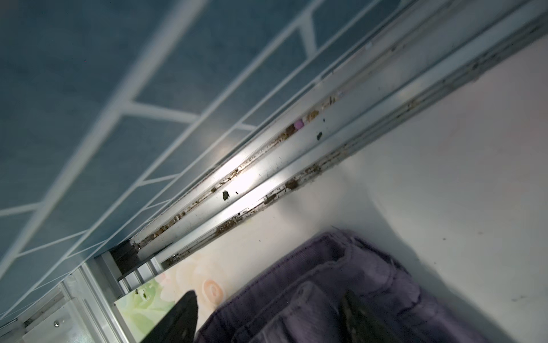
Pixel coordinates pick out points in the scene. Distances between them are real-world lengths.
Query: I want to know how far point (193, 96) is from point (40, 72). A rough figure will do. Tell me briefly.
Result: Best guess: 4 centimetres.
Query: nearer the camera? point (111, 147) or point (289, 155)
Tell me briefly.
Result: Closer: point (111, 147)
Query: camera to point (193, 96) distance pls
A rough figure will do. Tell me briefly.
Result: About 8 centimetres.
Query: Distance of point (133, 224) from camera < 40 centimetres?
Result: Yes.
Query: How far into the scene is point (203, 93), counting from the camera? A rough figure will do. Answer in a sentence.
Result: It's 8 centimetres away.
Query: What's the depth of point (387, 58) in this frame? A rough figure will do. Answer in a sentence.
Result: It's roughly 15 centimetres from the lens.
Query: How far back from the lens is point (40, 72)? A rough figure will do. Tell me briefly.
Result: 4 centimetres.
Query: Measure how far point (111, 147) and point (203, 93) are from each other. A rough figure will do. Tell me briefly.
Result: Somewhere around 4 centimetres.
